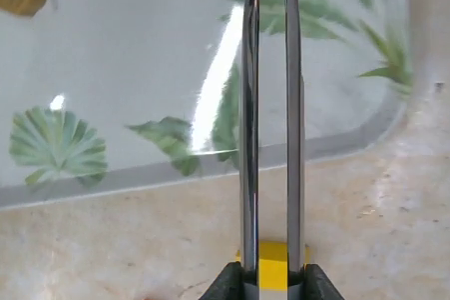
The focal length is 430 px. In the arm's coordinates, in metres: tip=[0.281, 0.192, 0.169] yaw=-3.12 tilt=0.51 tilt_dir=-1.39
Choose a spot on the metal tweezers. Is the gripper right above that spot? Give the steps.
Metal tweezers: pixel (250, 272)
Spot straight below the gripper: (300, 160)
Gap right in the image ≈ -0.006 m
Gap up in the image ≈ 0.007 m (measured in the arm's xy plane; from this camera angle, the point appears below the landing spot)
Image right, in the arm's axes = (cos(yaw), sin(yaw)) = (cos(-3.12), sin(-3.12)) = (-1.000, -0.022)
Image up, in the arm's axes = (-sin(yaw), cos(yaw)) = (0.022, -1.000)
Move = gap right × image right + gap up × image up = -0.006 × (-1.000, -0.022) + 0.007 × (0.022, -1.000) = (0.006, -0.007) m
Target = tip + move = (0.281, 0.192) + (0.006, -0.007) = (0.287, 0.185) m
Distance to move = √(0.006² + (-0.007)²) = 0.009 m
Lined up (within 0.02 m)? 0.009 < 0.02, so yes
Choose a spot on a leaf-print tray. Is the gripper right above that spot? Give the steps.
Leaf-print tray: pixel (68, 102)
Spot straight below the gripper: (300, 160)
Gap right in the image ≈ -0.152 m
Gap up in the image ≈ 0.036 m
Image right, in the arm's axes = (cos(yaw), sin(yaw)) = (cos(-3.12), sin(-3.12)) = (-1.000, -0.022)
Image up, in the arm's axes = (-sin(yaw), cos(yaw)) = (0.022, -1.000)
Move = gap right × image right + gap up × image up = -0.152 × (-1.000, -0.022) + 0.036 × (0.022, -1.000) = (0.153, -0.033) m
Target = tip + move = (0.281, 0.192) + (0.153, -0.033) = (0.434, 0.159) m
Distance to move = √(0.153² + (-0.033)²) = 0.157 m
Lined up (within 0.02 m)? 0.157 ≥ 0.02, so no
